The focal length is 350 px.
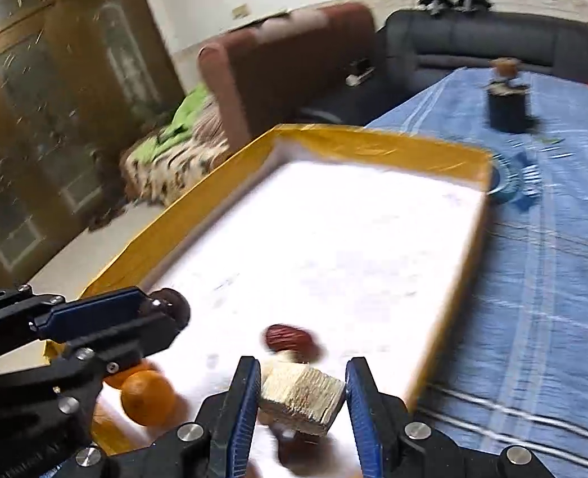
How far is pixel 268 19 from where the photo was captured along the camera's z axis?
46.91 inches

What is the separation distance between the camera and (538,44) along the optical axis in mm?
929

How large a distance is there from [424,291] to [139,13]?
351.8cm

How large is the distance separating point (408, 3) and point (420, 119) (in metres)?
1.529

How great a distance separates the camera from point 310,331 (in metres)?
0.201

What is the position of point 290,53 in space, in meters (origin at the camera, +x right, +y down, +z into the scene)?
(-0.017, -0.760, 1.264)

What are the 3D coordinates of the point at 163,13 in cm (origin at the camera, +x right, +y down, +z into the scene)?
(-121.0, -216.4, 258.5)

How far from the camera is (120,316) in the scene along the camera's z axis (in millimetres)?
157

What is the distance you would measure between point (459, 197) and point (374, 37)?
1730 mm

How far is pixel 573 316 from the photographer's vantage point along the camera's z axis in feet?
0.511

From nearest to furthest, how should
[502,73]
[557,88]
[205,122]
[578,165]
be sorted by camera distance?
[578,165]
[502,73]
[557,88]
[205,122]

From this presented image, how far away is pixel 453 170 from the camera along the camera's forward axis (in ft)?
0.890

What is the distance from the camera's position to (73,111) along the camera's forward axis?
2364mm

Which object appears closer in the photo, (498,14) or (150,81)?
(498,14)

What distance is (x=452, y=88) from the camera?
0.480 m

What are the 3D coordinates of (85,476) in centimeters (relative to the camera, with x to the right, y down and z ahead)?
(-4.6, 4.9, 5.1)

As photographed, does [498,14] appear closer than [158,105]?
Yes

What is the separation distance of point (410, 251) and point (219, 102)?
48.76 inches

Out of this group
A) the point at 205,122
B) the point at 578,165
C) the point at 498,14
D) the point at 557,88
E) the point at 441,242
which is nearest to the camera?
the point at 441,242

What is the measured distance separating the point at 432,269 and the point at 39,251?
313.8cm

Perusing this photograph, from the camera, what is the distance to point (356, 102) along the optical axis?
4.302 ft

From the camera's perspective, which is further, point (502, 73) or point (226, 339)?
point (502, 73)

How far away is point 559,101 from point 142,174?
2.321 metres
